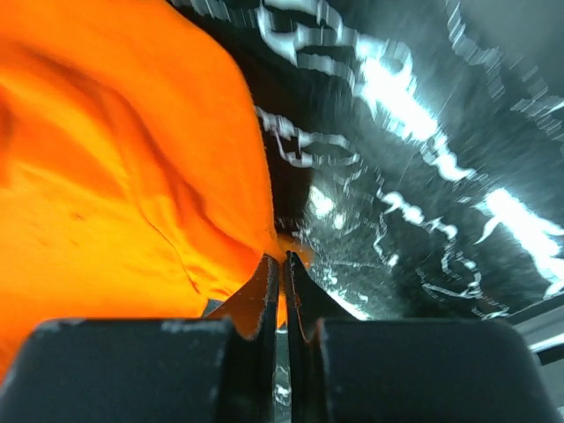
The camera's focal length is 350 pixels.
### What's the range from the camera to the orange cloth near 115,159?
7in.

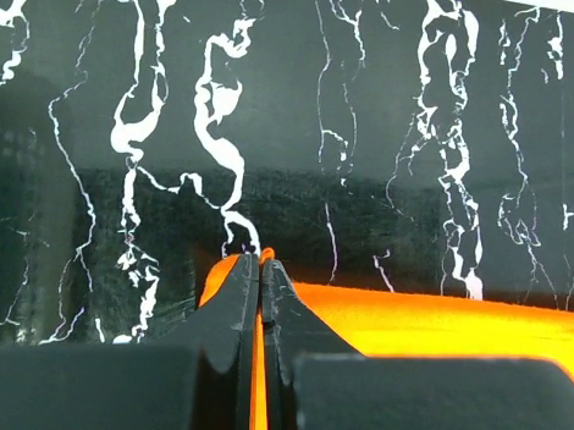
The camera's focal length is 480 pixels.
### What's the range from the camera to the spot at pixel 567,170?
12in.

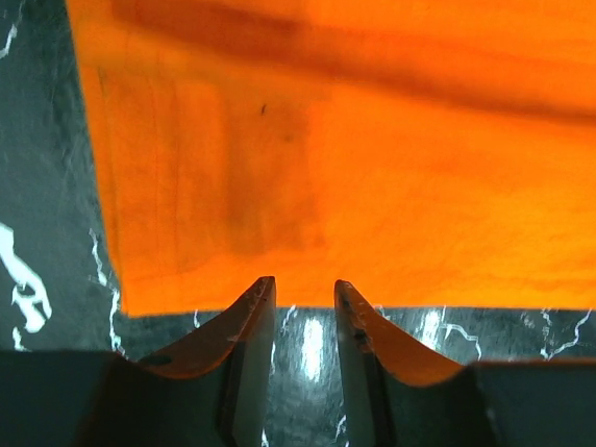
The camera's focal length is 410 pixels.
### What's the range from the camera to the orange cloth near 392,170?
6in.

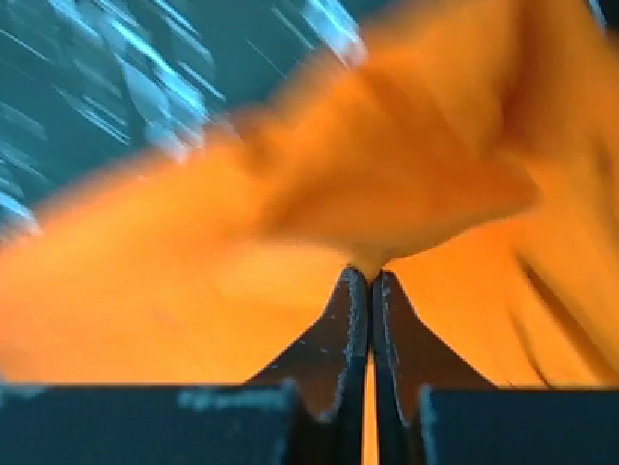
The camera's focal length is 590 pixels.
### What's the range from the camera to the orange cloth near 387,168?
11in.

